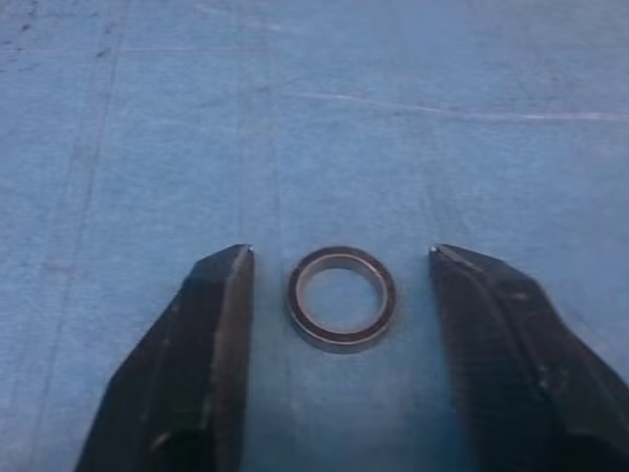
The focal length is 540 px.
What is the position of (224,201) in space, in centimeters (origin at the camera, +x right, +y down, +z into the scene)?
(-2.0, -0.8, 11.9)

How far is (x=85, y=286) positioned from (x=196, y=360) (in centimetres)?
4.1

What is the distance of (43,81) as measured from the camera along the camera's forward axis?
0.14m

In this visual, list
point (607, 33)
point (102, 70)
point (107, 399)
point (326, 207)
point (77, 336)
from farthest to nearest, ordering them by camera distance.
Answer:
point (607, 33) → point (102, 70) → point (326, 207) → point (77, 336) → point (107, 399)

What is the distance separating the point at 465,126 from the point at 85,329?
0.328ft

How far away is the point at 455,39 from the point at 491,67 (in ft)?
0.05

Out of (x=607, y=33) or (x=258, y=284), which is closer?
(x=258, y=284)

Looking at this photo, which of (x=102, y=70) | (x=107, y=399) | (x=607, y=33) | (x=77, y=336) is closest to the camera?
(x=107, y=399)

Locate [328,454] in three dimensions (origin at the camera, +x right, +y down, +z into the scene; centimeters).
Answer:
(0.2, 3.8, 9.4)

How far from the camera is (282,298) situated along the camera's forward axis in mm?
106

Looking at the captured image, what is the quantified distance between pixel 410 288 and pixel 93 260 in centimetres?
6.5

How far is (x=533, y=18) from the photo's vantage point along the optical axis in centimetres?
16.6

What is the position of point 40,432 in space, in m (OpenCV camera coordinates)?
(-0.046, 0.033, 0.089)

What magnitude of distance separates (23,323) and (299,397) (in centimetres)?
5.4

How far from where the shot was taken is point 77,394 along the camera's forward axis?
3.65 inches

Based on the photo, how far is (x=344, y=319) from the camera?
0.10 meters

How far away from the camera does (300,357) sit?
98mm

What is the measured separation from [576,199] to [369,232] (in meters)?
0.05

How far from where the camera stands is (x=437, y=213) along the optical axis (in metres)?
0.12

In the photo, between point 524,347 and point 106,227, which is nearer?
point 524,347

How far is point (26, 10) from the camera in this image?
0.518 feet

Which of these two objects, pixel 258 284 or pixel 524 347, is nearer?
pixel 524 347

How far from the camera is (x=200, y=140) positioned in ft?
0.42
